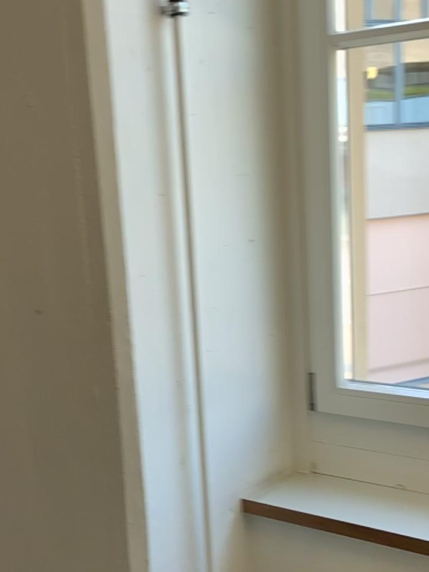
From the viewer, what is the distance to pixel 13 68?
1.83 m

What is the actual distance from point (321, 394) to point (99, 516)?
0.59 m

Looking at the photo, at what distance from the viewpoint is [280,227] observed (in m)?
2.07

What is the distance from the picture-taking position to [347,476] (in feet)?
6.97

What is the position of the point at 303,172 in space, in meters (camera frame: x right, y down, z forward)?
(0.19, -0.24, 2.07)

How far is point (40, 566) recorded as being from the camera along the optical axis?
2.00 m

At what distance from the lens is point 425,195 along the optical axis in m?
2.49

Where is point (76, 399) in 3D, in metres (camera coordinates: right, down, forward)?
(-0.27, 0.22, 1.86)

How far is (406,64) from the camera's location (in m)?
2.42

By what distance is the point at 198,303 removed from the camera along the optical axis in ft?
6.13

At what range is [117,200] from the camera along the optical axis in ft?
5.64

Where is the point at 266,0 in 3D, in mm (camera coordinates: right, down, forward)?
(107, -579, 2021)

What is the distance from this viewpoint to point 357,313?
2260 millimetres
